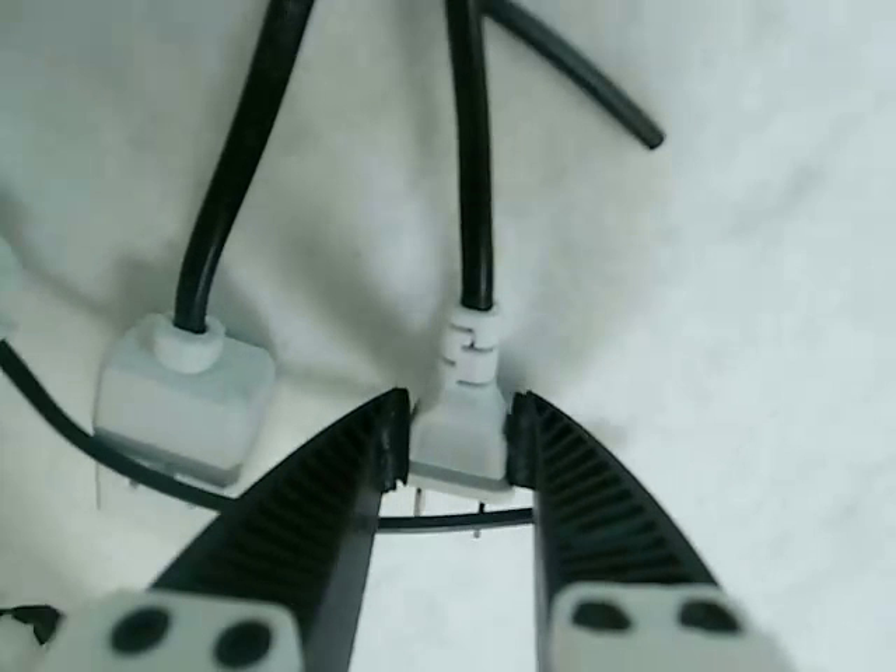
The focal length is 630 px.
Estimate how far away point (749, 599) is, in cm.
15.2
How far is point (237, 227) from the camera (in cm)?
11.7
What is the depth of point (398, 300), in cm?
12.0
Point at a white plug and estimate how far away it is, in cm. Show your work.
Location: (458, 444)
Edge pixels: (419, 404), (506, 404)
Span in the image = 506 - 419 = 87 px
Real span ~ 1.6 cm
Distance = focal length * real span / span in the image = 630 * 1.6 / 87 = 11.6 cm
